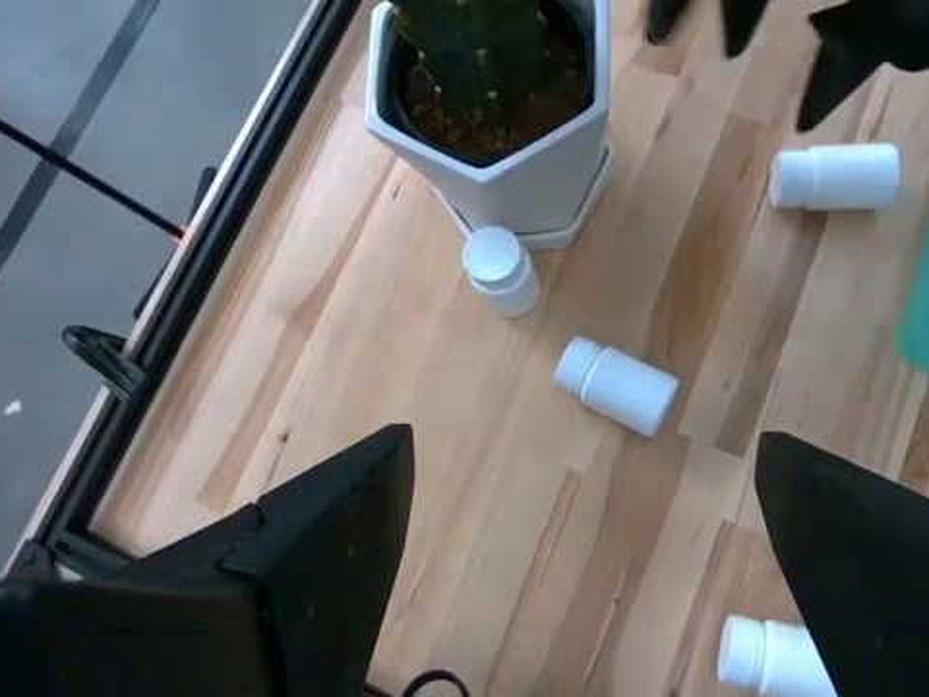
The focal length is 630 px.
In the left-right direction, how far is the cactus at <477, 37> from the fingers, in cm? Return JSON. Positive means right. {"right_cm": -3.9}
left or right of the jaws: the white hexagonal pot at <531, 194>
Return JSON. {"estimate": "left"}
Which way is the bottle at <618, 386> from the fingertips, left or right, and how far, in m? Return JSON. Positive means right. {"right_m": 0.037}
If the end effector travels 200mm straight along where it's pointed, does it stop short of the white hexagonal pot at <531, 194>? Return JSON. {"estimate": true}
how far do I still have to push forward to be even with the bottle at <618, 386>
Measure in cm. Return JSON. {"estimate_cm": 25.3}
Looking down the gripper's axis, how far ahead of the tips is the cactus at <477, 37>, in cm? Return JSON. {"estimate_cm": 21.6}
